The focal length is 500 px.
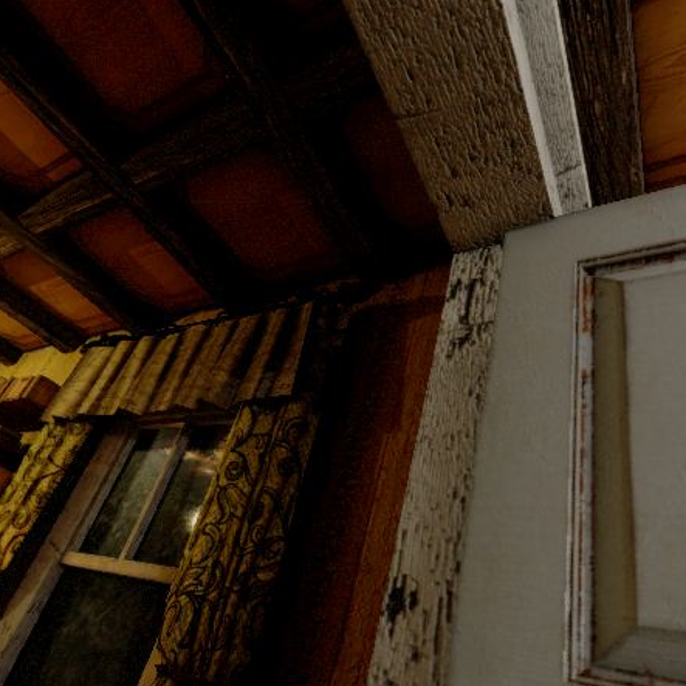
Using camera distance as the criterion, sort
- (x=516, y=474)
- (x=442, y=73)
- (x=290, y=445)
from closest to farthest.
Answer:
(x=516, y=474) < (x=442, y=73) < (x=290, y=445)

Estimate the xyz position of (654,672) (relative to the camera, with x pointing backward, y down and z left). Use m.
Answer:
(-0.49, 0.37, -0.34)

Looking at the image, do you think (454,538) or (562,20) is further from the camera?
(562,20)

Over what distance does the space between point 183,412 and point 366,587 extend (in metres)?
1.39

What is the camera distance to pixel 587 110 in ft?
4.97

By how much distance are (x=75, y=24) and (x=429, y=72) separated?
1594 millimetres

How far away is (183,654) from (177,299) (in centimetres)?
207

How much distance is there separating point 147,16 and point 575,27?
4.38 feet

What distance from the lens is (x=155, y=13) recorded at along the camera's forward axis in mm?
1789

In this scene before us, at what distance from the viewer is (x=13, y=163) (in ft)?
8.21

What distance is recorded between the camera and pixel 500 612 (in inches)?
23.3

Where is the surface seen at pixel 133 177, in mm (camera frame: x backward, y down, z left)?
(-2208, -669, 866)

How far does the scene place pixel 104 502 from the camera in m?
2.38

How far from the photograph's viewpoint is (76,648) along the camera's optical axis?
186cm

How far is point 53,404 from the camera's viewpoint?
270 centimetres

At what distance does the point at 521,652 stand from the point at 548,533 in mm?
154

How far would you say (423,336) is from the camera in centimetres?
193

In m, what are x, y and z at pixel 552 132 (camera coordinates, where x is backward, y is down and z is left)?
(-1.02, -0.41, -0.42)

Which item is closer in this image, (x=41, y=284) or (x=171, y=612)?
(x=171, y=612)

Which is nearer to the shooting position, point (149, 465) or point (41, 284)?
point (149, 465)

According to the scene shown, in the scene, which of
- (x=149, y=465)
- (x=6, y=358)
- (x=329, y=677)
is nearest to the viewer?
(x=329, y=677)

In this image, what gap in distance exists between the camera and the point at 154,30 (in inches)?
72.1

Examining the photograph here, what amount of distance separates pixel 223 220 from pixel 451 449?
1902mm
